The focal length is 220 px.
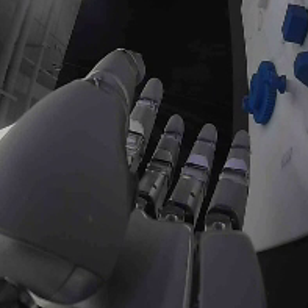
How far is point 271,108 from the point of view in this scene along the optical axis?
0.693ft

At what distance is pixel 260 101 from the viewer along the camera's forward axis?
22.3cm

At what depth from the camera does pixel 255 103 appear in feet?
0.748

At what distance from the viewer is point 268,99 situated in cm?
20.6

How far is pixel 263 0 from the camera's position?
224mm

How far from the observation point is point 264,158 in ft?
0.735
